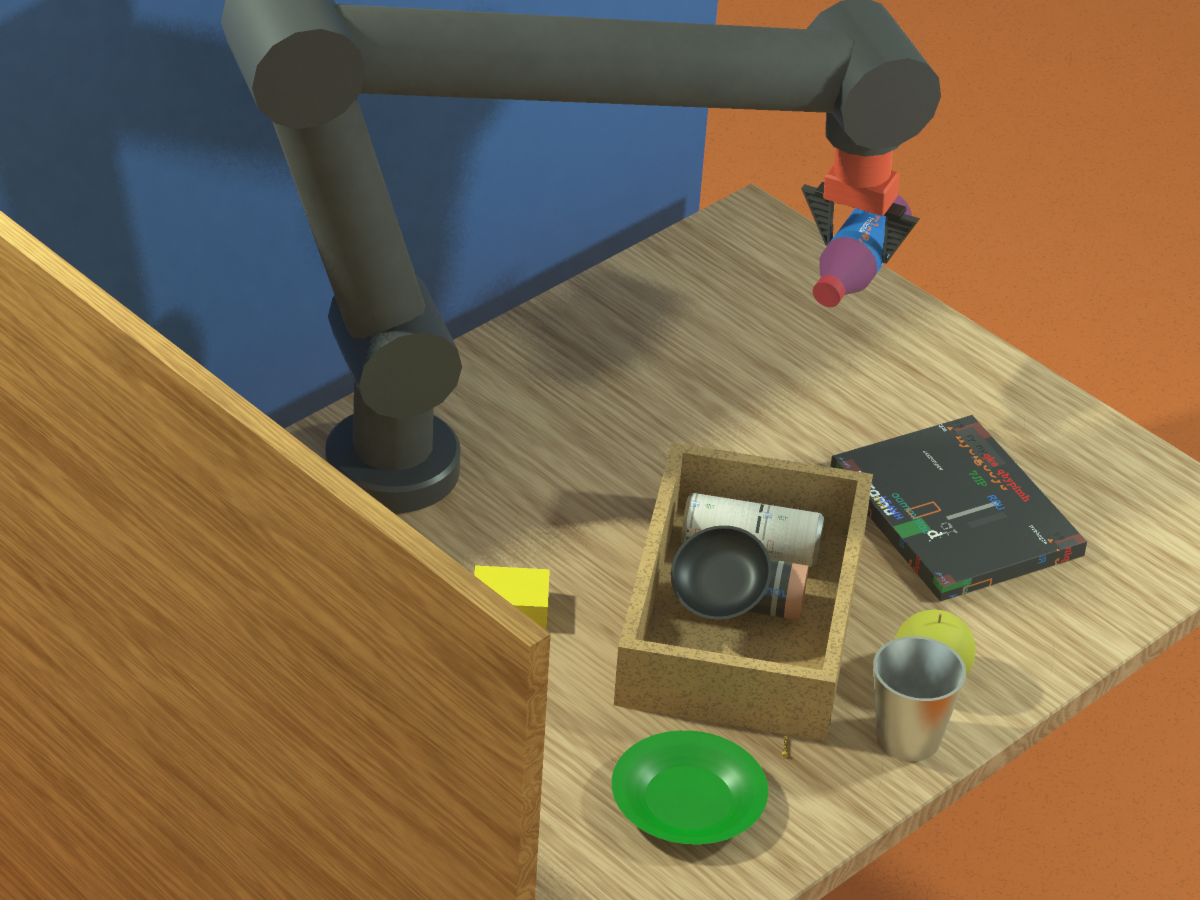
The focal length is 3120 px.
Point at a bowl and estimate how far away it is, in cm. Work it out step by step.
Pixel: (721, 572)
Edge pixels: (676, 594), (765, 550)
Size in pixels = sqrt((765 - 676)^2 + (594 - 550)^2) = 99 px
Actual size ≈ 9.4 cm
Depth = focal length * actual size / size in pixels = 3120 * 9.4 / 99 = 296.2 cm
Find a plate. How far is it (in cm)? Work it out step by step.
Pixel: (689, 787)
Edge pixels: (612, 787), (767, 787)
Size in pixels = 767 - 612 = 155 px
Actual size ≈ 13.9 cm
Depth = focal length * actual size / size in pixels = 3120 * 13.9 / 155 = 279.8 cm
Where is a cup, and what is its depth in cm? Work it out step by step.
Pixel: (915, 695)
Edge pixels: (919, 637), (919, 760)
Size in pixels = 760 - 637 = 123 px
Actual size ≈ 11.2 cm
Depth = focal length * actual size / size in pixels = 3120 * 11.2 / 123 = 284.1 cm
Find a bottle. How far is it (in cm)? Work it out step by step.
Pixel: (852, 256)
Edge pixels: (829, 243), (874, 275)
Size in pixels = sqrt((874 - 829)^2 + (275 - 243)^2) = 55 px
Actual size ≈ 5.6 cm
Depth = focal length * actual size / size in pixels = 3120 * 5.6 / 55 = 317.7 cm
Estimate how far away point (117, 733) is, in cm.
275.9
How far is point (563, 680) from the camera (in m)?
2.91
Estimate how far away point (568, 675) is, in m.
2.92
